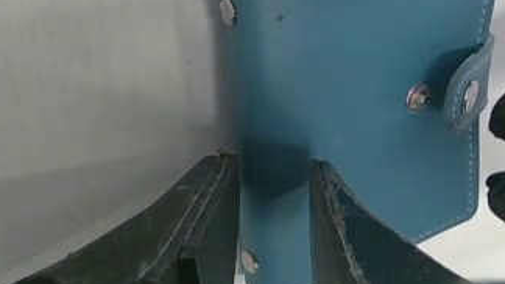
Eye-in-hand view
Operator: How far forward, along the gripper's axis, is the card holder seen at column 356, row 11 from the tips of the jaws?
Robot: About 26 mm.
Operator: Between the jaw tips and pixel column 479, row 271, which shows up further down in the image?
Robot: Pixel column 479, row 271.
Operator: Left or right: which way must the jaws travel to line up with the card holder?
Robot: Right.
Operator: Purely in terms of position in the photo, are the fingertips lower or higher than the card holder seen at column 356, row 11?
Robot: Lower.
